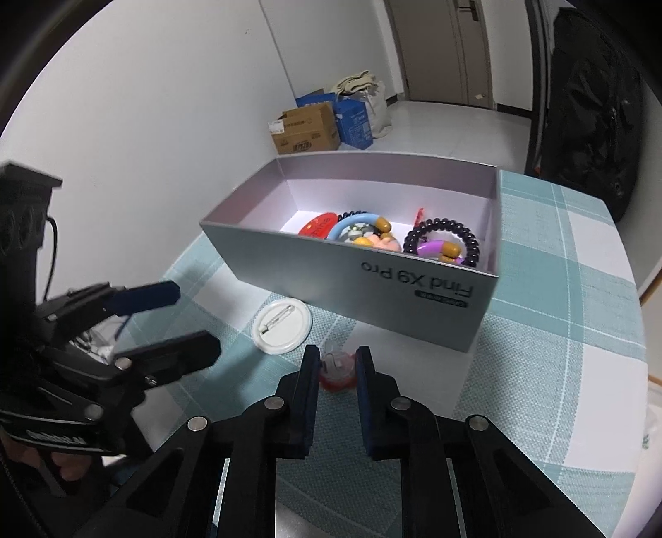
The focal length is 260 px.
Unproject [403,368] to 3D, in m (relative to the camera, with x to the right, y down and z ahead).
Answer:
(0.034, 0.042, 0.127)

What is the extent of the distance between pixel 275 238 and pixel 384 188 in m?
0.100

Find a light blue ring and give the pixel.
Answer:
[351, 221]

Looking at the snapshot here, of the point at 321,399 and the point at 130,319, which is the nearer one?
the point at 321,399

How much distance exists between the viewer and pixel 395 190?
175mm

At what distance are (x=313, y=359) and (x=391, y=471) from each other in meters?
0.066

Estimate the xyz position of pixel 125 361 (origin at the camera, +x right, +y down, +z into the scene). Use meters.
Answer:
(-0.083, 0.029, 0.071)

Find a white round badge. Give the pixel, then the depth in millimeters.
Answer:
[280,328], 159 millimeters

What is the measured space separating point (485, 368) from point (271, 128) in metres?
1.170

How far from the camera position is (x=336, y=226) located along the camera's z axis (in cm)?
18.4

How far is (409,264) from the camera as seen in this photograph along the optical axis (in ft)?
0.307

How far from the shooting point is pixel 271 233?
121 mm

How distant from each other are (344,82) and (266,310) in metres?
1.456

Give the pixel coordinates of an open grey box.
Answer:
(352, 286)

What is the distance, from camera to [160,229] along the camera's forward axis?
0.777 metres

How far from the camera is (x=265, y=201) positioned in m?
0.205

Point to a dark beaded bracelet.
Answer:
[441,240]

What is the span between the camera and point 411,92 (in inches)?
71.22

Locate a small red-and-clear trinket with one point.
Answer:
(337, 371)

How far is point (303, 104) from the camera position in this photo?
107.0 cm

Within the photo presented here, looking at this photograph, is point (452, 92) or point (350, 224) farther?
point (452, 92)

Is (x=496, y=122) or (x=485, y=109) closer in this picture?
(x=496, y=122)
